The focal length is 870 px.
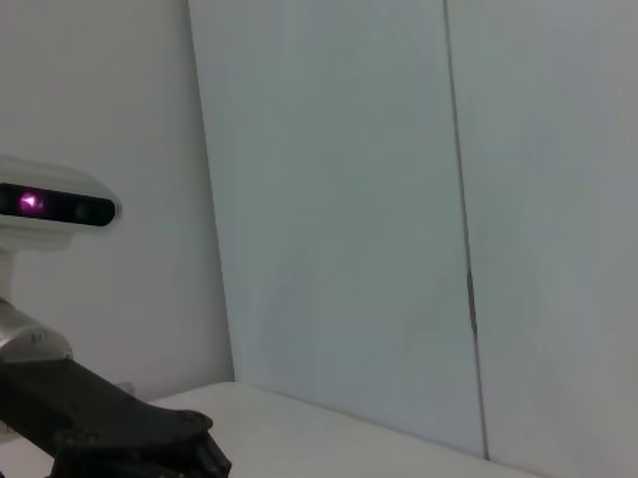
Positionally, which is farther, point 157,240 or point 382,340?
point 157,240

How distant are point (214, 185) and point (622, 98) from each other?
0.555 metres

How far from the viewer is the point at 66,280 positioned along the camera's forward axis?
3.122ft

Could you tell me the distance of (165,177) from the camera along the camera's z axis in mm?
1013

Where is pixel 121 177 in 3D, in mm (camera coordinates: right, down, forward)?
(-220, -69, 981)

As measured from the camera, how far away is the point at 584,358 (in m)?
0.634

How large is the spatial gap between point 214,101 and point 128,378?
0.330 m

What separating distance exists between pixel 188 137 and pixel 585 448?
0.585 meters

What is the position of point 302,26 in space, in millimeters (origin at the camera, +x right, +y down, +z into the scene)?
(-16, -206, 839)

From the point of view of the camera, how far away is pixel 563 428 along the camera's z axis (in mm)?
661

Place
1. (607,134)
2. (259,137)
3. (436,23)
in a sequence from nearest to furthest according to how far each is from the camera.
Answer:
(607,134) < (436,23) < (259,137)

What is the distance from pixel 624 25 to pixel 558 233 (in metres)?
0.155

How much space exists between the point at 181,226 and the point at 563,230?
0.527 metres

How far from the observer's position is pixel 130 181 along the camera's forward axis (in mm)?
987

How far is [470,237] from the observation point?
0.704m

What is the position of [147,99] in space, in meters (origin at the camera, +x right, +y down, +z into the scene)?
(-0.194, -0.158, 0.992)

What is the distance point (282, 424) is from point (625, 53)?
49.2cm

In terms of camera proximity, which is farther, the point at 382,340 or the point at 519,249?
the point at 382,340

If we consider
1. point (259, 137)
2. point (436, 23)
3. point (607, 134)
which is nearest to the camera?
point (607, 134)

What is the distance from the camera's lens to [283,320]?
0.952 metres

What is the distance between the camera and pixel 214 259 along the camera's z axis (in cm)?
105.8

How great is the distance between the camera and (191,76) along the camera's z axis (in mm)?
1025

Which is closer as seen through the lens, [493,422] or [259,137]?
[493,422]
